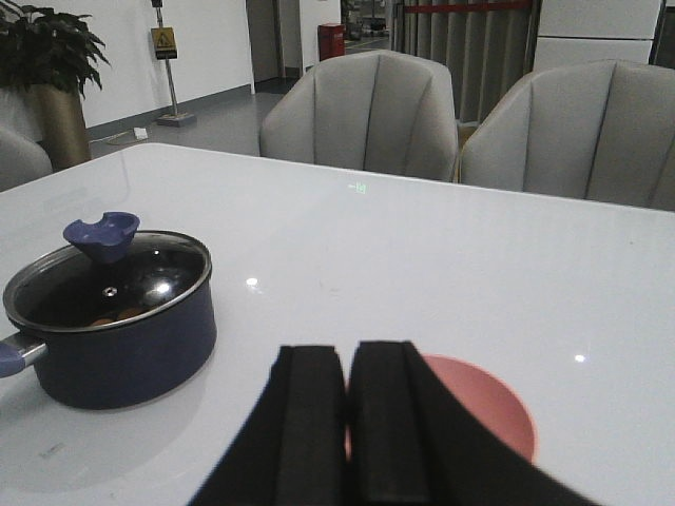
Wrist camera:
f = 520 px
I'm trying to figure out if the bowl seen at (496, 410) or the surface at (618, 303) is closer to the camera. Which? the bowl seen at (496, 410)
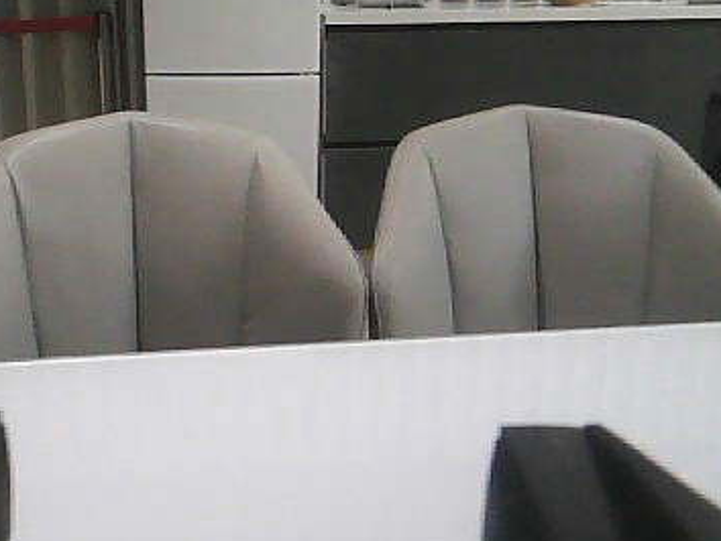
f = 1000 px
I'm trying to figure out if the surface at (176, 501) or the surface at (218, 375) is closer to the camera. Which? the surface at (176, 501)
